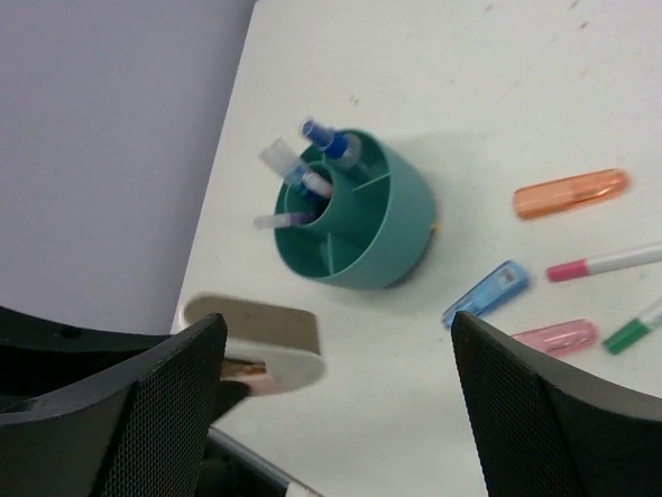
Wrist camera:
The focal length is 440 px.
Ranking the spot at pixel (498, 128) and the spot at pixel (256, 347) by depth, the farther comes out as the spot at pixel (498, 128).
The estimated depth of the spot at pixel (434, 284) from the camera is 42.6 cm.
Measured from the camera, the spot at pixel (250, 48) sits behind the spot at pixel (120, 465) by 69.8 cm.
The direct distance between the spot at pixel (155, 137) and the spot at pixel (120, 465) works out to 74.1 cm.
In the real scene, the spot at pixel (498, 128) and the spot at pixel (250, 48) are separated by 51.8 cm, point to point.
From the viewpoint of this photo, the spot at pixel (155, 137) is 73.8 cm away.
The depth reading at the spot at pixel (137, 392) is 8.5 cm.
